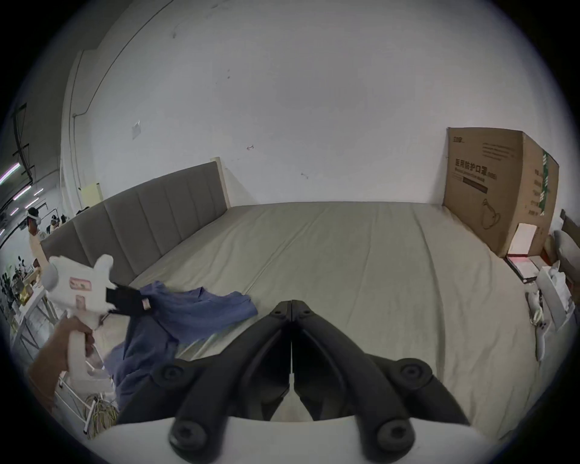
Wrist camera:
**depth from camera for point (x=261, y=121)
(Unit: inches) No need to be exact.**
About 35 inches

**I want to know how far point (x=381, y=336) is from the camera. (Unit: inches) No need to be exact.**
About 10 inches

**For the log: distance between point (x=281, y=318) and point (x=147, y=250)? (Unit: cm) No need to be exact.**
About 80 centimetres

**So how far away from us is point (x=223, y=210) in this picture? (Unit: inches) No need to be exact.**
About 44 inches

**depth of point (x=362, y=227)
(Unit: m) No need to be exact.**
About 0.66 metres

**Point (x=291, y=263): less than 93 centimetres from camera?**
Yes

